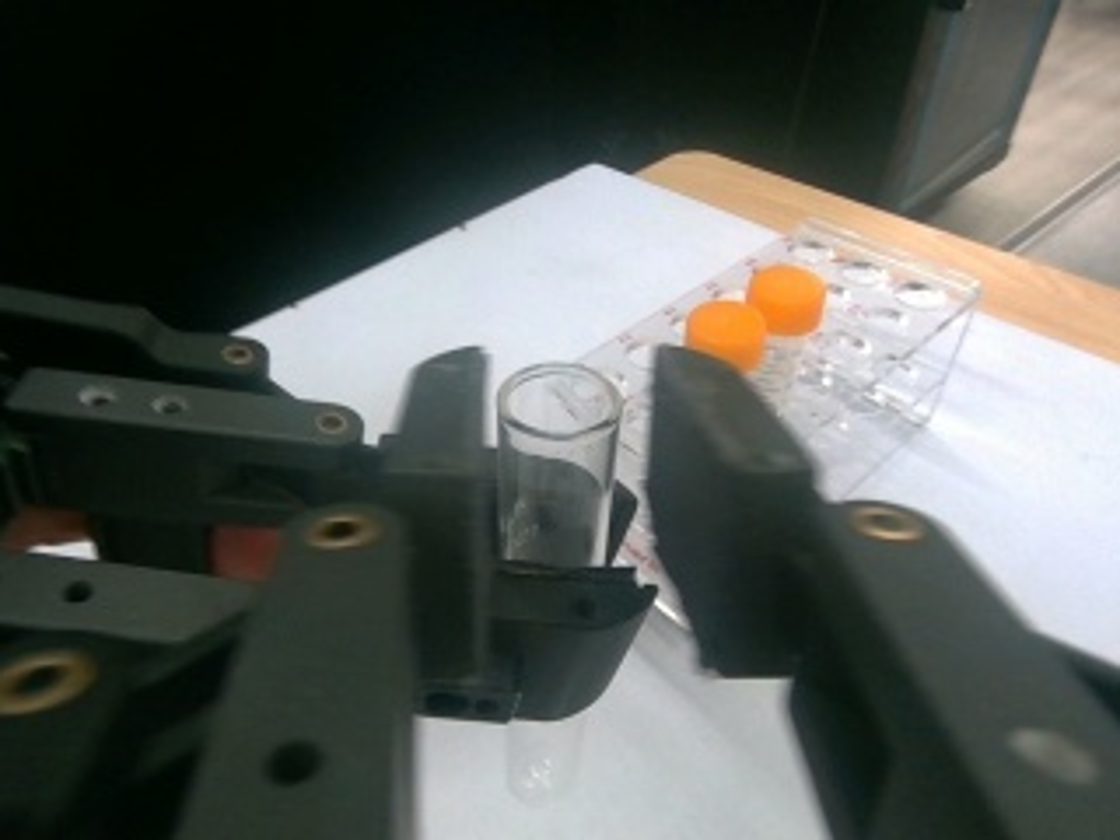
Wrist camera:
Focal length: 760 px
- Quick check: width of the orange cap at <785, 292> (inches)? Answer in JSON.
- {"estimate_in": 0.7}
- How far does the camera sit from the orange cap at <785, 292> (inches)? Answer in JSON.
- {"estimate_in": 8.2}
